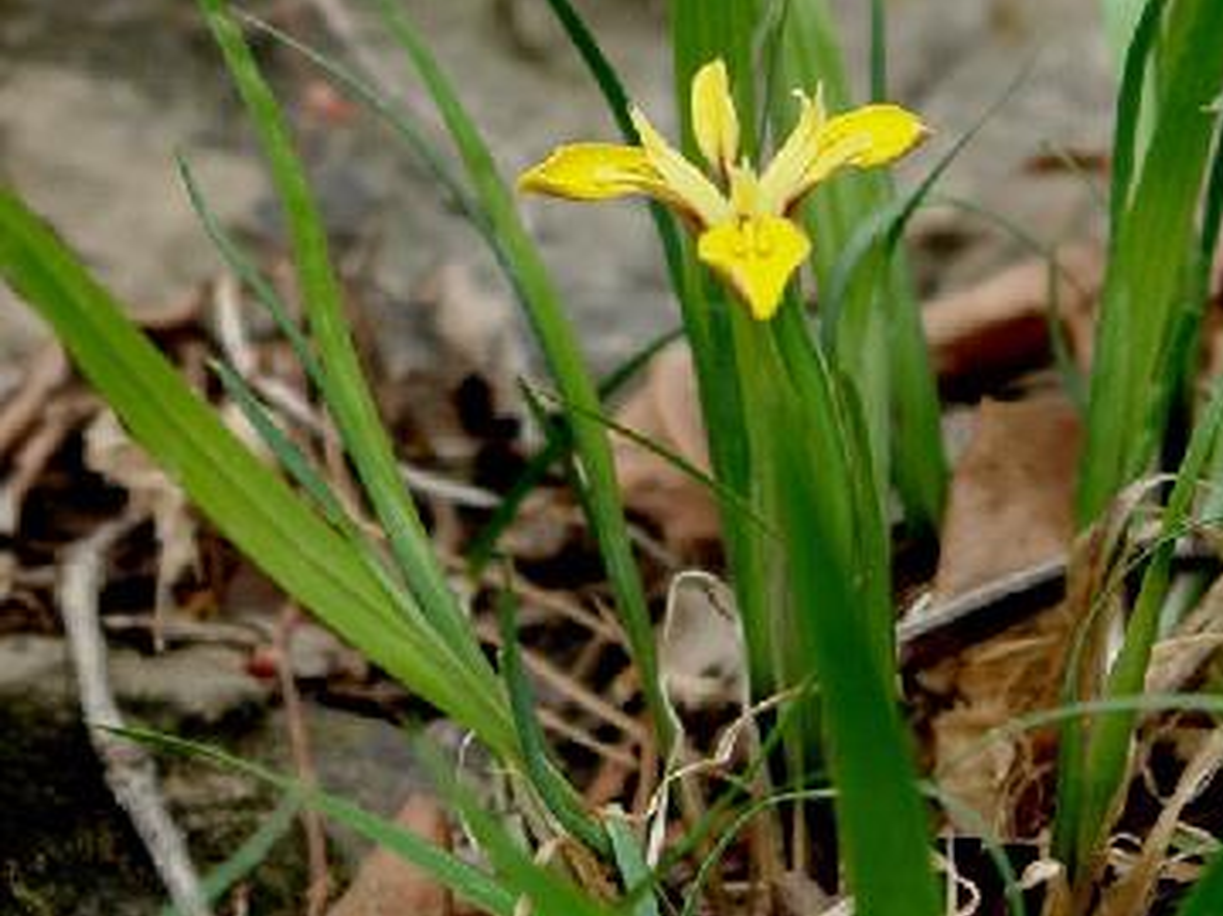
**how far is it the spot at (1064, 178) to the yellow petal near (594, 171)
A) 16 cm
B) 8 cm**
A

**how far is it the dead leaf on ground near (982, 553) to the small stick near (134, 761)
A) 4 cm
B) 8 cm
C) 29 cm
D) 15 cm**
B

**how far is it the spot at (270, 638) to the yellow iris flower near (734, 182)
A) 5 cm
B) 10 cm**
B

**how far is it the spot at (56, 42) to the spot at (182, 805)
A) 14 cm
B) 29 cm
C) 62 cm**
A

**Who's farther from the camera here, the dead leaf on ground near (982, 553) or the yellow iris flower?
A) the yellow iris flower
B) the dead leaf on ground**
B

